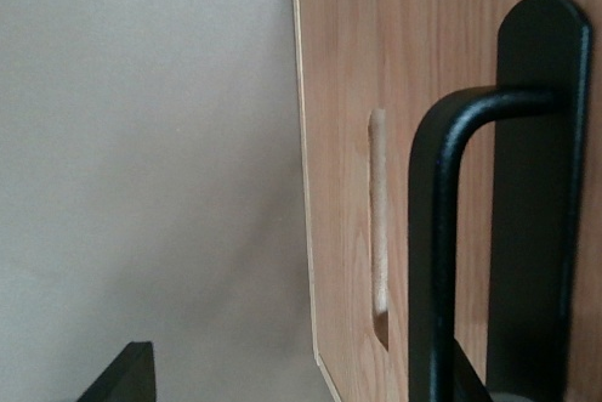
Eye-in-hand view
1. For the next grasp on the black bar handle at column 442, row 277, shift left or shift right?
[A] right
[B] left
[A] right
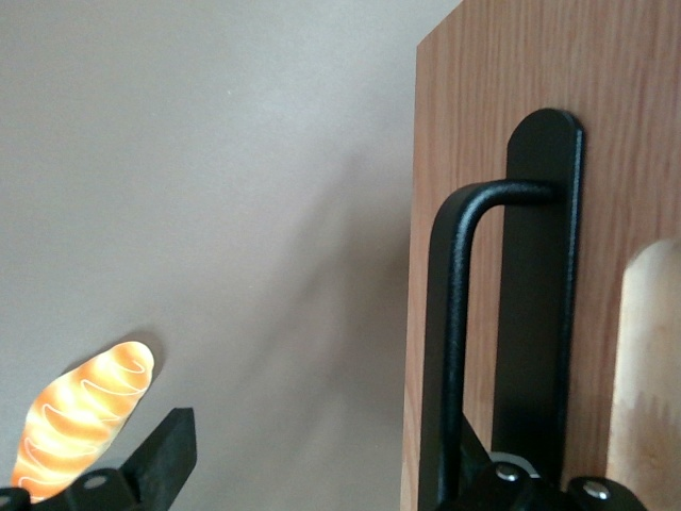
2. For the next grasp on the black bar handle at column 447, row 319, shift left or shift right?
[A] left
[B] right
[B] right
